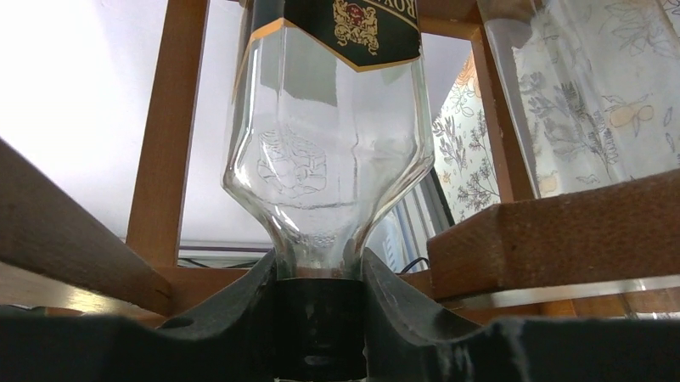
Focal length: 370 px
(1) how far ahead along the gripper direction is the wine rack at pixel (159, 153)
Solution: Roughly 55mm.
(2) Do we move right or left to line up with the wine rack at pixel (159, 153)?
Solution: Left!
(3) Is the separation between the wine bottle at pixel (329, 153) and the tool tip below 30mm?
Solution: No.
